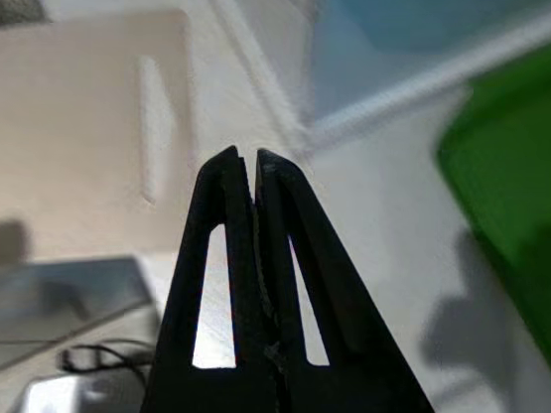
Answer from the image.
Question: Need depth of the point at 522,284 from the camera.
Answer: 58.1 centimetres or so.

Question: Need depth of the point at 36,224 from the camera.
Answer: 57.9 centimetres or so.

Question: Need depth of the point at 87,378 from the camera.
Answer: 116.3 centimetres or so.

